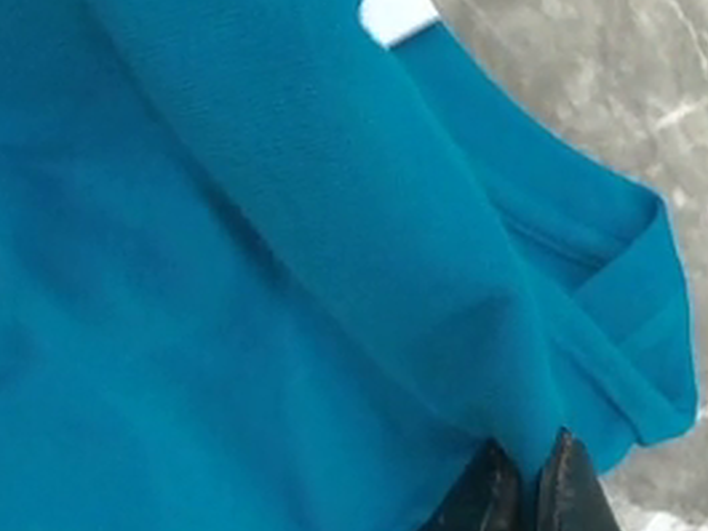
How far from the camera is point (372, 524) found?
179 mm

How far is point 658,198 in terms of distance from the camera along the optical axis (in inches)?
9.54

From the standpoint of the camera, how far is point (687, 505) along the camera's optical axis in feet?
0.859

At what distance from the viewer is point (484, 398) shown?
150mm

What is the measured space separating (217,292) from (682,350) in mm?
127

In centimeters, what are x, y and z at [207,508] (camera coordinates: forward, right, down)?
(18.5, -2.4, 4.1)

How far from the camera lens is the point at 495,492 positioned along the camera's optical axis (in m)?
0.116

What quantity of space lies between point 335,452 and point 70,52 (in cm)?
7.3

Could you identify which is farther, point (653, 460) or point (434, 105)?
point (653, 460)

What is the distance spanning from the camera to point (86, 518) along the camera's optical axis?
0.610 feet

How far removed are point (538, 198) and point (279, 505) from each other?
0.098 meters

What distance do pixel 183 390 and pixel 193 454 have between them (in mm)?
11

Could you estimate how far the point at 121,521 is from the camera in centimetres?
18.6

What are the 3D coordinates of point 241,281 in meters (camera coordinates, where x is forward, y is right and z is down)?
(0.173, -0.017, 0.003)

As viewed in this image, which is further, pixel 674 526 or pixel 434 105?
pixel 674 526

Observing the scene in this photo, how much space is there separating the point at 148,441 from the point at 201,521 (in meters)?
0.017

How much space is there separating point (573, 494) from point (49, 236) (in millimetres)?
98

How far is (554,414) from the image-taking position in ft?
0.486

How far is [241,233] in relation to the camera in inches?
6.72

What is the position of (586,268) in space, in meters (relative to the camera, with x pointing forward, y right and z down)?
(0.245, 0.055, 0.001)
